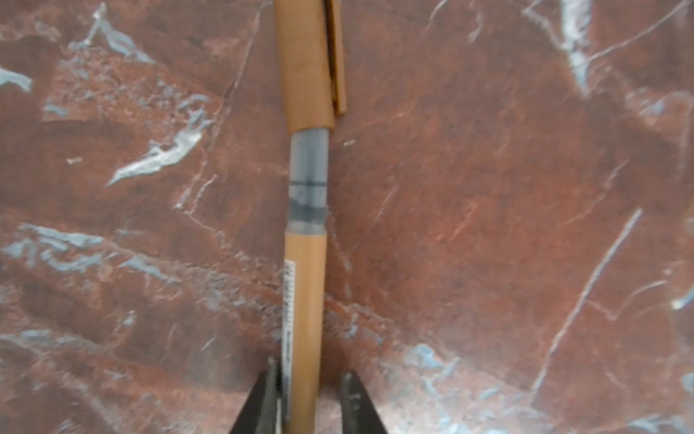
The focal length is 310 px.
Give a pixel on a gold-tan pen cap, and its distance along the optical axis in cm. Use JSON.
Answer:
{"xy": [303, 26], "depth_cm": 8.2}

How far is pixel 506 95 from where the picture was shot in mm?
94

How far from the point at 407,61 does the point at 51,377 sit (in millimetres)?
146

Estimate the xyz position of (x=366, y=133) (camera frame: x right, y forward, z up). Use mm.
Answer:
(5, 93, 23)

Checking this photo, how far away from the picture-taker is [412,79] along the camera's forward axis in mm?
92

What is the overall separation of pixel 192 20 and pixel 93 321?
0.093 m

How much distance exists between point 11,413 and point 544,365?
17.1cm

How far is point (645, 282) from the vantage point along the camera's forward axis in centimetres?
10.1

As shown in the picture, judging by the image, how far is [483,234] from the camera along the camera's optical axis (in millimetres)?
97

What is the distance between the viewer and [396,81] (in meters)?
0.092

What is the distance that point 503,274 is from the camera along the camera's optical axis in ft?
0.324

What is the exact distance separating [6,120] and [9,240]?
0.117ft

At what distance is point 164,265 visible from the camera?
0.304ft

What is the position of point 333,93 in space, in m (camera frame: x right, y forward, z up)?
(-0.004, 0.090, 0.033)

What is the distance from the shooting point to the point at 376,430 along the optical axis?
7.1 cm
